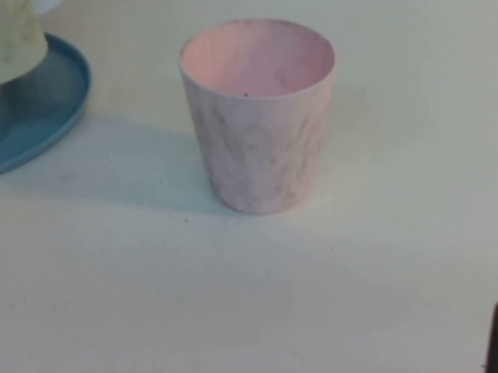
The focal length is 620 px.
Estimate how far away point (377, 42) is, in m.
0.518
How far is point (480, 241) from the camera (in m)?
0.349
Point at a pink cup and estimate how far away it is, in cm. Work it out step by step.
Position in the image: (256, 74)
Opposite edges: (257, 20), (257, 213)
Apparent size = 213 - 20 = 193 px
True size: about 11.0 cm
Distance from the camera = focal length * true size / apparent size = 620 * 11.0 / 193 = 35.3 cm
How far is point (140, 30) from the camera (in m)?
0.526
